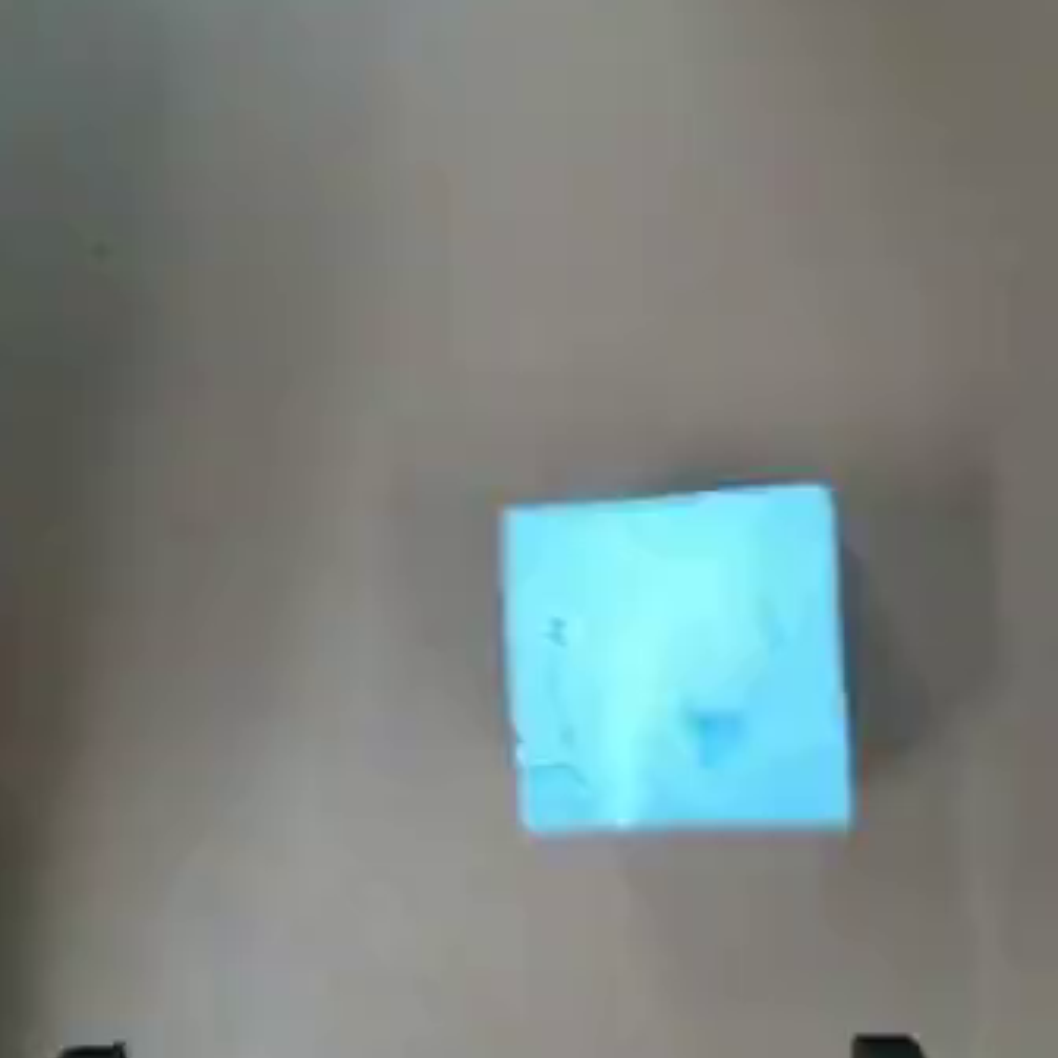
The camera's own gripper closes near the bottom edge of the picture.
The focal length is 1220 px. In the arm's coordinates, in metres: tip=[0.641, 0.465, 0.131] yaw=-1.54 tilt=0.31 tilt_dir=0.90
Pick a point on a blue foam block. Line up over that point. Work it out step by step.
Blue foam block: pixel (678, 659)
Going straight down, the gripper lands at: (667, 908)
Offset right in the picture ≈ 0.014 m
Offset up in the picture ≈ 0.053 m
Picture right, in the arm's axes = (cos(yaw), sin(yaw)) = (cos(-1.54), sin(-1.54)) = (0.031, -1.000)
Picture up, in the arm's axes = (-sin(yaw), cos(yaw)) = (1.000, 0.031)
Move = offset right × picture right + offset up × picture up = 0.014 × (0.031, -1.000) + 0.053 × (1.000, 0.031) = (0.053, -0.012) m
New position = tip + move = (0.641, 0.465) + (0.053, -0.012) = (0.694, 0.453) m
Distance to move = √(0.053² + (-0.012)²) = 0.054 m
Already lined up (within 0.02 m)? 0.054 ≥ 0.02, so no
